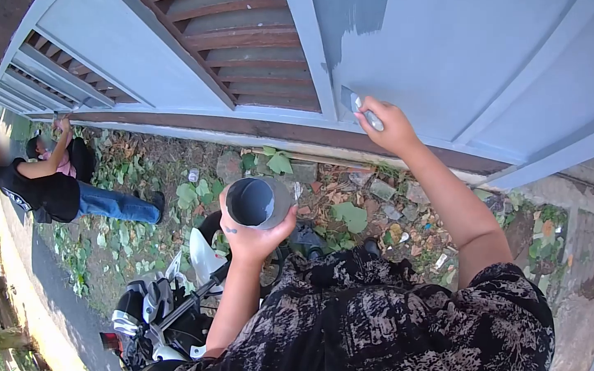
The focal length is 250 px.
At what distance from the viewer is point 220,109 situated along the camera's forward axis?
0.977 meters

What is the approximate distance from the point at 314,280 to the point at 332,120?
595mm

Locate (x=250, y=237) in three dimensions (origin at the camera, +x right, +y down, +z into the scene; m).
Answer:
(-0.068, 0.077, 0.362)

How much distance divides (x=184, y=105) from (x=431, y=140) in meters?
1.029

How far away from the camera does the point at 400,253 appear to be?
4.338 feet

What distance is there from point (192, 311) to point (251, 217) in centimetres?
76.9

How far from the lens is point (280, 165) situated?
4.548 ft

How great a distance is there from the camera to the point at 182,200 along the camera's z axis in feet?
5.530

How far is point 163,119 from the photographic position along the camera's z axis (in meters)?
1.418

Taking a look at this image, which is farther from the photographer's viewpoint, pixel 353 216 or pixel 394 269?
pixel 353 216

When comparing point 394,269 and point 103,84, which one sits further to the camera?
point 103,84

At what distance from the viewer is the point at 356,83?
1.943ft

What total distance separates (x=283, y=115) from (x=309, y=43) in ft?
1.522

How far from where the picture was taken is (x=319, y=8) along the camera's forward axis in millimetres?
377

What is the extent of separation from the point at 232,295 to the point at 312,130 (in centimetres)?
84.8

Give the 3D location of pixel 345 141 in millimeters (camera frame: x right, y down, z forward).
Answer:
(221, -202, 1133)

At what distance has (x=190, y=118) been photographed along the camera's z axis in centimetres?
131.2

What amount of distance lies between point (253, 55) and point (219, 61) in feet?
0.422

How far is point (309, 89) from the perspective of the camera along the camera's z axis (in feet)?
2.493

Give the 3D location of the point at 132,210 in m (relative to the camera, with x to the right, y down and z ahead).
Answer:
(-1.128, 0.182, 1.465)
